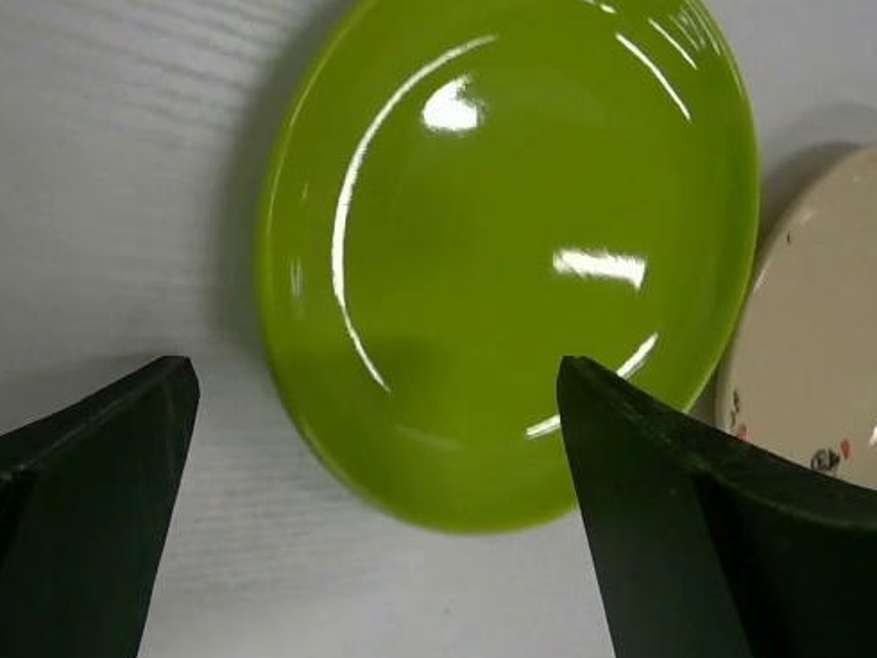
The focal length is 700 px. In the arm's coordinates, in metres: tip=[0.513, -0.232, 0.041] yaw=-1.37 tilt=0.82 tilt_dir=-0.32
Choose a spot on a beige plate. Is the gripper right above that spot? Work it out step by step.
Beige plate: at (843, 372)
Spot straight below the gripper: (345, 353)
Gap right in the image ~ 0.209 m
Gap up in the image ~ -0.038 m
Image right, in the arm's axes = (cos(yaw), sin(yaw)) = (cos(-1.37), sin(-1.37)) = (0.199, -0.980)
Image up, in the arm's axes = (-sin(yaw), cos(yaw)) = (0.980, 0.199)
Move = gap right * image right + gap up * image up = 0.209 * (0.199, -0.980) + (-0.038) * (0.980, 0.199) = (0.004, -0.212) m
New position = tip + move = (0.513, -0.232) + (0.004, -0.212) = (0.517, -0.444) m
Length of the move = sqrt(0.004**2 + (-0.212)**2) = 0.212 m
Lined up (within 0.02 m)? 0.212 >= 0.02, so no
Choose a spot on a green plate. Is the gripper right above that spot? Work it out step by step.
Green plate: at (512, 185)
Spot straight below the gripper: (345, 353)
Gap right in the image ~ 0.047 m
Gap up in the image ~ 0.037 m
Image right, in the arm's axes = (cos(yaw), sin(yaw)) = (cos(-1.37), sin(-1.37)) = (0.199, -0.980)
Image up, in the arm's axes = (-sin(yaw), cos(yaw)) = (0.980, 0.199)
Move = gap right * image right + gap up * image up = 0.047 * (0.199, -0.980) + 0.037 * (0.980, 0.199) = (0.046, -0.039) m
New position = tip + move = (0.513, -0.232) + (0.046, -0.039) = (0.559, -0.271) m
Length of the move = sqrt(0.046**2 + (-0.039)**2) = 0.060 m
Lined up (within 0.02 m)? 0.060 >= 0.02, so no
